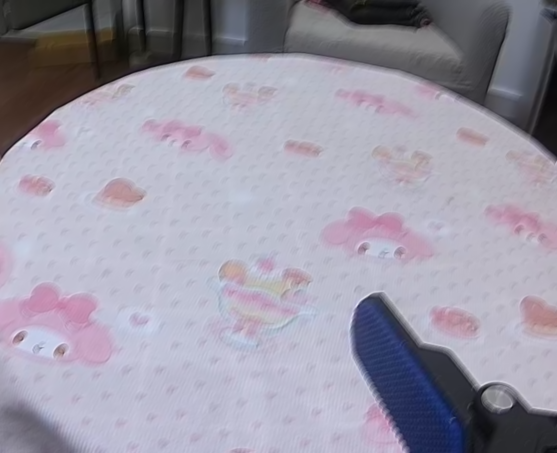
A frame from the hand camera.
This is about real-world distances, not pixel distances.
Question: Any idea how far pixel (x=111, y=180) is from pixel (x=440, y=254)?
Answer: 23 cm

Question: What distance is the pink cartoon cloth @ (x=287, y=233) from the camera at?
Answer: 29 cm

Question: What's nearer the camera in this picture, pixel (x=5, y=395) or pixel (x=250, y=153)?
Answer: pixel (x=5, y=395)

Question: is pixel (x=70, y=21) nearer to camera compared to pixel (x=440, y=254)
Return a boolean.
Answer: false

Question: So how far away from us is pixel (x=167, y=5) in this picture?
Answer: 176 cm

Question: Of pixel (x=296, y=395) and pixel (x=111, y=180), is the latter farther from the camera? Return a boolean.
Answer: true

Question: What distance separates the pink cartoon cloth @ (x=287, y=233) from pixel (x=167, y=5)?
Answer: 179 cm

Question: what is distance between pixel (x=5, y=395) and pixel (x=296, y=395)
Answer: 13 cm

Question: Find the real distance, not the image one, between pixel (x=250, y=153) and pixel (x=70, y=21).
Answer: 247 cm

